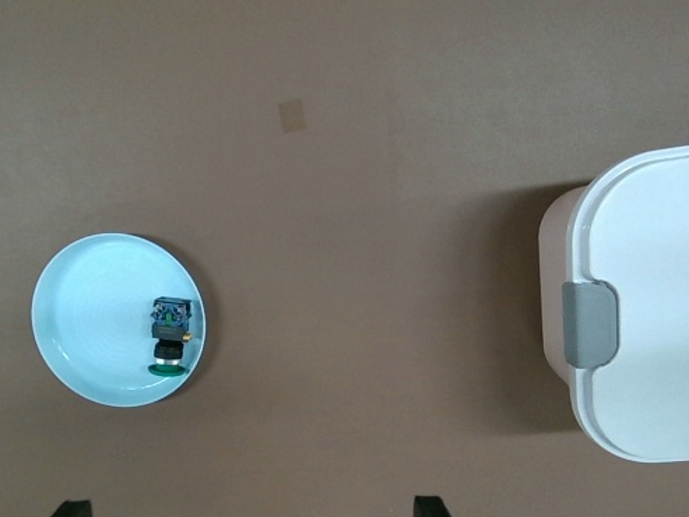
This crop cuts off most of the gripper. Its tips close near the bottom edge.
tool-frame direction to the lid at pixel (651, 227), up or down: up
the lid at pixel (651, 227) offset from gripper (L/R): 26.5 centimetres to the right
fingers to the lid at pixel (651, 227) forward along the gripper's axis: 22.5 centimetres
